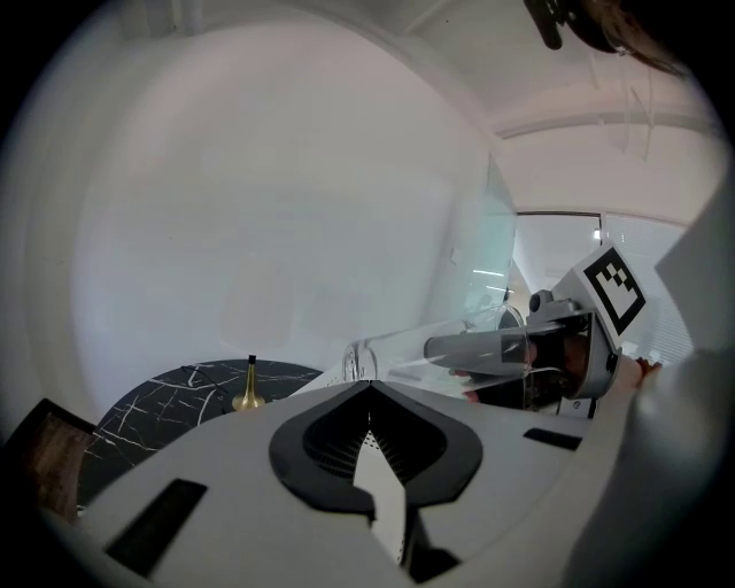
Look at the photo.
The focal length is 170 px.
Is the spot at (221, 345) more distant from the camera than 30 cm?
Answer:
yes
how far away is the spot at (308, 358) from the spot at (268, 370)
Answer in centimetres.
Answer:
17.4 cm
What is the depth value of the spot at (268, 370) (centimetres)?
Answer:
54.2 cm
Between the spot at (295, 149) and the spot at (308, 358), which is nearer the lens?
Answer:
the spot at (295, 149)
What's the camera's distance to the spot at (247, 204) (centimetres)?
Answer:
46.8 cm
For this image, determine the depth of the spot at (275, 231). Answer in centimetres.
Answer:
53.3 cm
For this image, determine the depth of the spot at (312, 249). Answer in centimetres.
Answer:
61.2 cm
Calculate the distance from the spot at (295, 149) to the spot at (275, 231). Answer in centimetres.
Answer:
31.7 cm
